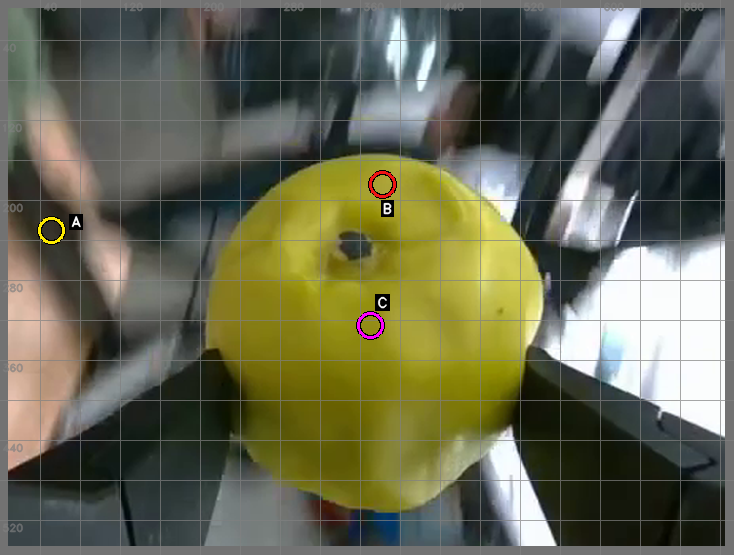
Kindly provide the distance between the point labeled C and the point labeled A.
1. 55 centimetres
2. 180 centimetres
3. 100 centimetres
1
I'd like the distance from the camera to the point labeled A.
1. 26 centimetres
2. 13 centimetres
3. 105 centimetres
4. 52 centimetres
4
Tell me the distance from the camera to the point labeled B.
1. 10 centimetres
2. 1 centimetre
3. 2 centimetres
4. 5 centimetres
1
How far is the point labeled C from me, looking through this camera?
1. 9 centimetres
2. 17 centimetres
1
